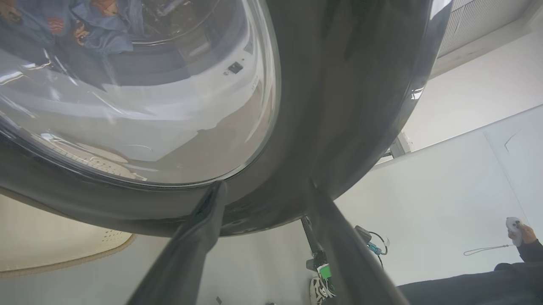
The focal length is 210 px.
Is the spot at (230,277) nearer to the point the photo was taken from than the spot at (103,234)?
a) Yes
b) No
b

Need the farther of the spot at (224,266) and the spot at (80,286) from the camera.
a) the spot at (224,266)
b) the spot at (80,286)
a

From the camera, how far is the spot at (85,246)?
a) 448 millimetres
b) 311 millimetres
a

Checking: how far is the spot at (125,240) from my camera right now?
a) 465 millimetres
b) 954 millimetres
a

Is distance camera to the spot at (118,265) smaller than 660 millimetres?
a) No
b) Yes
b

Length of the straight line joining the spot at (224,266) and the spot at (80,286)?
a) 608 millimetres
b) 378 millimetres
b

